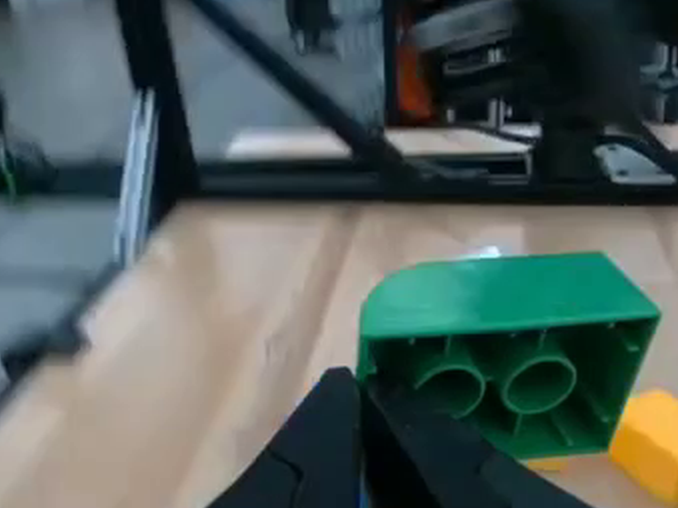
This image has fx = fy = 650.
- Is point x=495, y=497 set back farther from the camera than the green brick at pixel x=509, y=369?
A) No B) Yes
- A) No
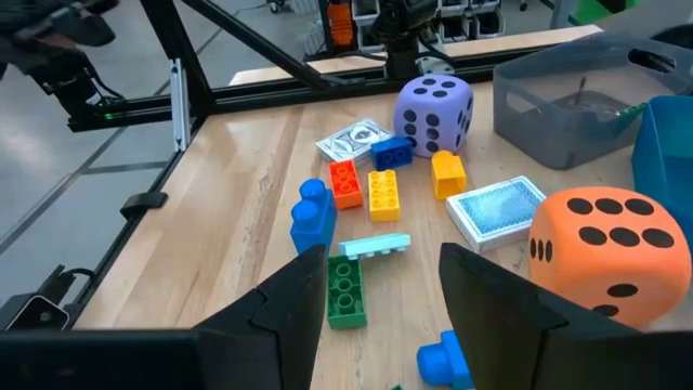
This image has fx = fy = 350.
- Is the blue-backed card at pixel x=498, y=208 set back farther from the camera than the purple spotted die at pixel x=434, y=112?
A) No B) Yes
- A) No
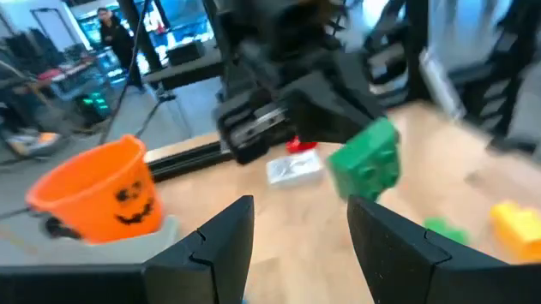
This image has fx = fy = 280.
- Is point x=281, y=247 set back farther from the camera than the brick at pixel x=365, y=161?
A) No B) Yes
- B) Yes
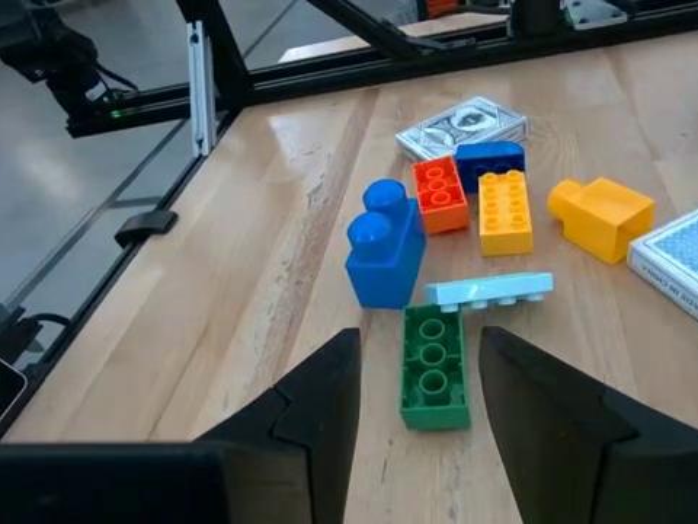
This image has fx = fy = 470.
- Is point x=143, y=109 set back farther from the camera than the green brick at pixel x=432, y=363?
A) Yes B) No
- A) Yes
